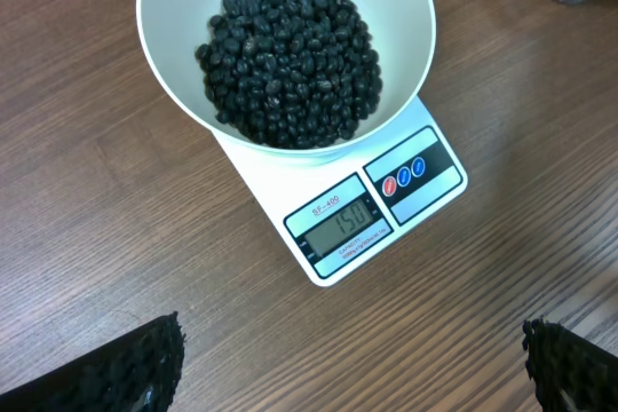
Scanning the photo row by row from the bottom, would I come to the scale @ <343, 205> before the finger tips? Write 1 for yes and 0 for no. 0.
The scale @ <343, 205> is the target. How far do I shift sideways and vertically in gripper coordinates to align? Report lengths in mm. Left 15 millimeters, down 52 millimeters.
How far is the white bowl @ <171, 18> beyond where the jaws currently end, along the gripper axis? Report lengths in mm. 179 millimeters.
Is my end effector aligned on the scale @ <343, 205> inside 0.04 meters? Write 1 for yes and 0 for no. 0
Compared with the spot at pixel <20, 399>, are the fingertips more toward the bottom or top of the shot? Top.
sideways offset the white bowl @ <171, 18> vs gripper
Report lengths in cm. Left 11.7 centimeters.
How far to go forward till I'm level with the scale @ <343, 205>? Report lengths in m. 0.184 meters.
